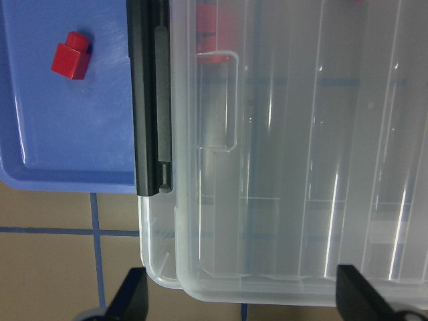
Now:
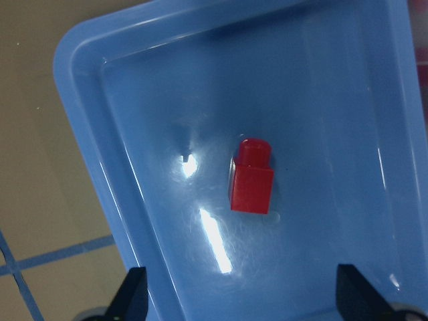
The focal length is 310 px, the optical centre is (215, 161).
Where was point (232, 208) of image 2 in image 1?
[51, 68]
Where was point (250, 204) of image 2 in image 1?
[64, 70]
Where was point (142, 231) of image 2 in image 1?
[2, 73]
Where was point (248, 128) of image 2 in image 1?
[84, 29]
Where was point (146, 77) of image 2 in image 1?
out of view
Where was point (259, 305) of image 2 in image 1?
[71, 153]
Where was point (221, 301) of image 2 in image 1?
[46, 142]
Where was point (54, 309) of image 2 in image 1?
out of view
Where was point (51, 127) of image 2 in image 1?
out of view
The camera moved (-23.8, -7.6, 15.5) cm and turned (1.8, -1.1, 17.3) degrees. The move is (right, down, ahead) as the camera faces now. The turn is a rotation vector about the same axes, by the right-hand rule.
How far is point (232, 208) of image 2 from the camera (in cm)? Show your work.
In image 1: (51, 68)
Lens distortion: small
With the camera's turn undone = (51, 68) rotated by (-1.8, 1.1, -17.3) degrees = (41, 130)
Parallax in x = 41 - 232 = -191 px
Pixels from centre = 41 - 215 = -174 px
Depth = (focal length * move right - pixels from centre * move ahead) / parallax = (310 * (-23.8) - (-174) * 15.5) / (-191) = (-7378 - (-2697)) / (-191) = -4681 / (-191) = 24.5 cm
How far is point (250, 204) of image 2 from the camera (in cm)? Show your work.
In image 1: (64, 70)
Lens distortion: small
With the camera's turn undone = (64, 70) rotated by (-1.8, 1.1, -17.3) degrees = (54, 128)
Parallax in x = 54 - 250 = -196 px
Pixels from centre = 54 - 215 = -161 px
Depth = (focal length * move right - pixels from centre * move ahead) / parallax = (310 * (-23.8) - (-161) * 15.5) / (-196) = (-7378 - (-2495.5)) / (-196) = -4882.5 / (-196) = 24.9 cm
